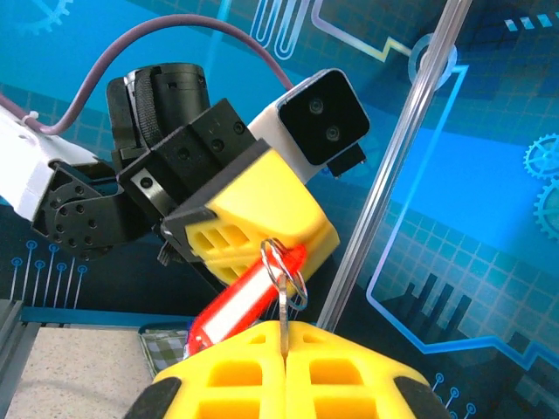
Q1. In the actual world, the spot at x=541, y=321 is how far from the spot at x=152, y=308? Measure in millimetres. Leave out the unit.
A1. 755

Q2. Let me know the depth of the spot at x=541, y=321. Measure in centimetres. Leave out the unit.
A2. 55

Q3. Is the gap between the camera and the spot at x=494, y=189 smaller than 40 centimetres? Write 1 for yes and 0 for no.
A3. 0

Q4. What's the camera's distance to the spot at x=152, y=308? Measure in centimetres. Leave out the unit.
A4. 78

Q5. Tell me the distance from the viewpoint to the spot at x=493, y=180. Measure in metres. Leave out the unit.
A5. 0.66

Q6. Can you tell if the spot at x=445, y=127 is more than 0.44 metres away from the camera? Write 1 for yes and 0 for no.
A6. 1

